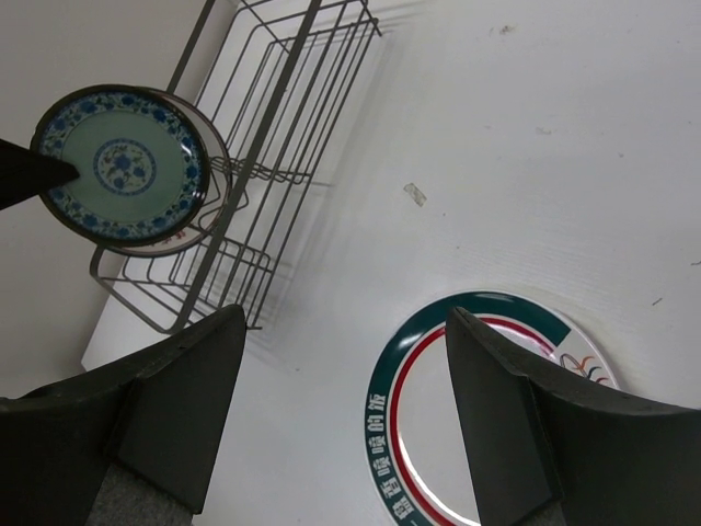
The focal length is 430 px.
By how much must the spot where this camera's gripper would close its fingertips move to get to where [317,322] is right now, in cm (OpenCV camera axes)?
(-3.5, 4.1, 26.4)

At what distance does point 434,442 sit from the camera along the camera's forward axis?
0.302 meters

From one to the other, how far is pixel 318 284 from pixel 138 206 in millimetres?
190

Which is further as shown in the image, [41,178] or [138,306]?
[138,306]

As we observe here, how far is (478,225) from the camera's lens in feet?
1.113

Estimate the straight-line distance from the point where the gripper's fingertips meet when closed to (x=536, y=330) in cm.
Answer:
17.9

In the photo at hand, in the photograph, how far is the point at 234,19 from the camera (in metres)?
0.724

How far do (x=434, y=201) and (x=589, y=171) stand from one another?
0.402 feet

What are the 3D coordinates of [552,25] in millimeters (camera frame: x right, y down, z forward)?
(160, -194, 353)

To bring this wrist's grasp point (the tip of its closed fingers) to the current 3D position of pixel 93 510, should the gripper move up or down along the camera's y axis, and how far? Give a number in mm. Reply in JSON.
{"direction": "down", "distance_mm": 22}

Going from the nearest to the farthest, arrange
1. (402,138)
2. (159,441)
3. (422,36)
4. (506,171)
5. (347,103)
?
(159,441), (506,171), (402,138), (422,36), (347,103)

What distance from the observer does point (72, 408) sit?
0.205 feet

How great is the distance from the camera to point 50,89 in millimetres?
630

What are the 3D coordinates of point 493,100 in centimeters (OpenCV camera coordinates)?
(11.4, -13.7, 36.6)

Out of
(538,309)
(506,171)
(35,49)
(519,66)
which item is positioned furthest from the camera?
(35,49)

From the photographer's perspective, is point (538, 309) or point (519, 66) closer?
point (538, 309)

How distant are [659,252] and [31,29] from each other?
0.798 m

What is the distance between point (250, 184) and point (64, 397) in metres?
0.513

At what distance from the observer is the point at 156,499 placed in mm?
87

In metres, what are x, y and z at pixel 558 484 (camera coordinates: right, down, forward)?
(0.030, 0.034, 0.065)

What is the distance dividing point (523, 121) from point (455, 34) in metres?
0.139

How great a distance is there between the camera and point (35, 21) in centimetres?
60.3

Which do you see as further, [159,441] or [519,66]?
[519,66]

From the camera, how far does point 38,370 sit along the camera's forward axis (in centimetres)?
69.9

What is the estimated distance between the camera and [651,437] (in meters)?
0.045

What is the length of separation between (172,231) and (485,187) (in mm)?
304

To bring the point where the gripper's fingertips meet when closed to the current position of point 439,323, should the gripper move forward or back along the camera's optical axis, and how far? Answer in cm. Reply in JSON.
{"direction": "forward", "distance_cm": 17.3}
